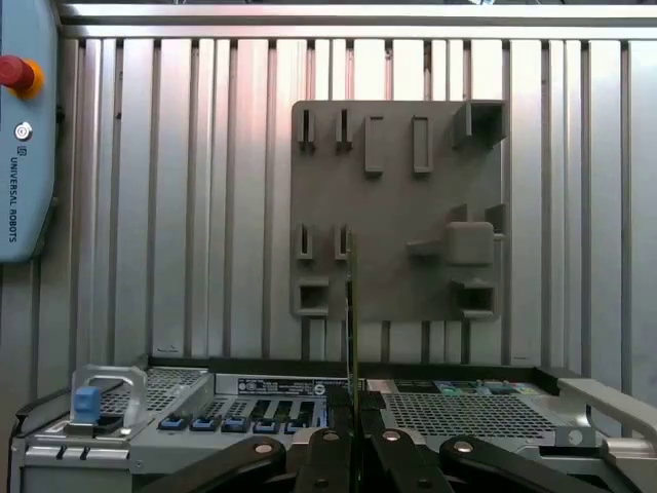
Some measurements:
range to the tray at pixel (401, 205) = 16 in
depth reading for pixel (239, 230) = 16 in
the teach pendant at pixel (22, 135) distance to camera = 15 in
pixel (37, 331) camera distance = 16 in
